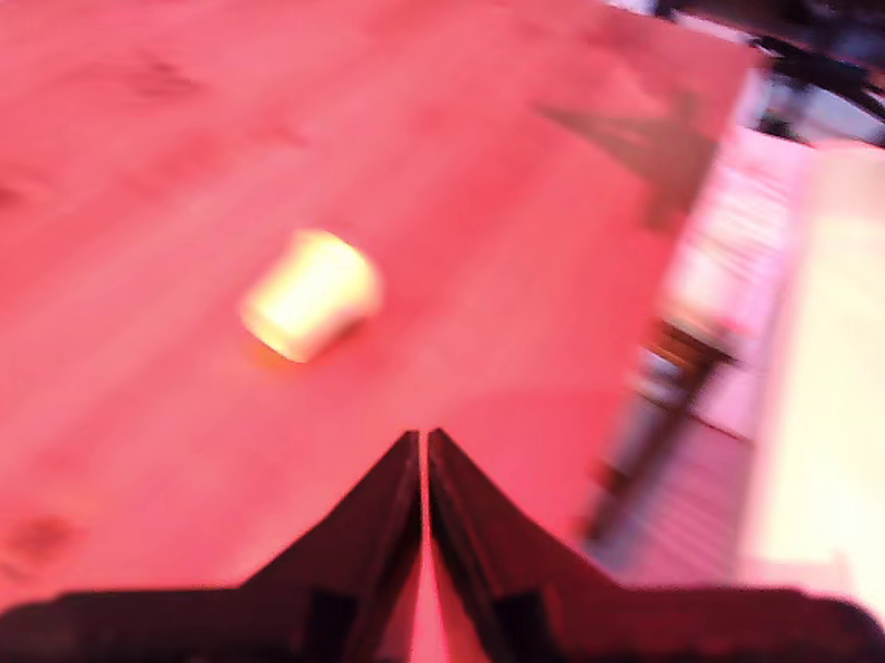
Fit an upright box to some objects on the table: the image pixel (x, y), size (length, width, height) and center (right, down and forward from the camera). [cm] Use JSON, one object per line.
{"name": "white cup", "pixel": [321, 285], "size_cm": [4.5, 4.0, 3.2], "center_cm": [-5.2, -1.0, 27.3]}

